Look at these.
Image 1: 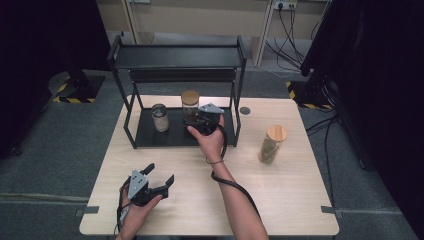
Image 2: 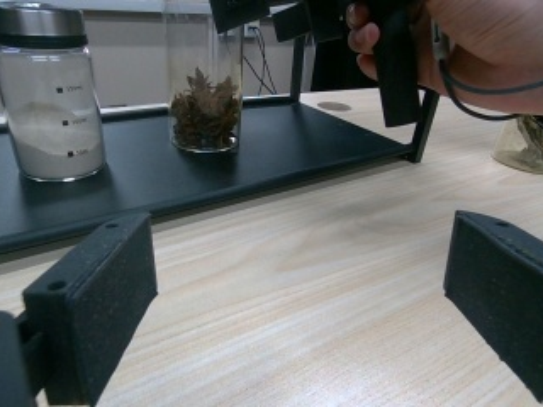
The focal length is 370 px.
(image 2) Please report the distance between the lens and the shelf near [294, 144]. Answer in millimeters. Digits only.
351
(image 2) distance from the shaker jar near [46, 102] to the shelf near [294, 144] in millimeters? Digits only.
204
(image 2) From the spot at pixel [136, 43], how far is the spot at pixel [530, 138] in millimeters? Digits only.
1456
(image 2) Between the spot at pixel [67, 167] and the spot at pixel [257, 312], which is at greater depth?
spot at pixel [67, 167]
